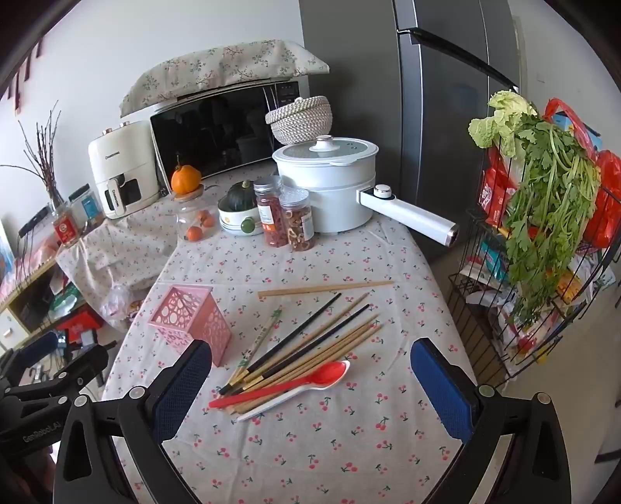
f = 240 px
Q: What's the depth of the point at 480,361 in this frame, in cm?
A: 42.6
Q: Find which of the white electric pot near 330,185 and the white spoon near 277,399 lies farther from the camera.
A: white electric pot
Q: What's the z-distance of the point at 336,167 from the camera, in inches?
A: 16.1
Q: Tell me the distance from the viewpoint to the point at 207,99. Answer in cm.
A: 47.5
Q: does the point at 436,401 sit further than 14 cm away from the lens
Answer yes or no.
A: no
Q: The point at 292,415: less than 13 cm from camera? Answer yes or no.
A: no
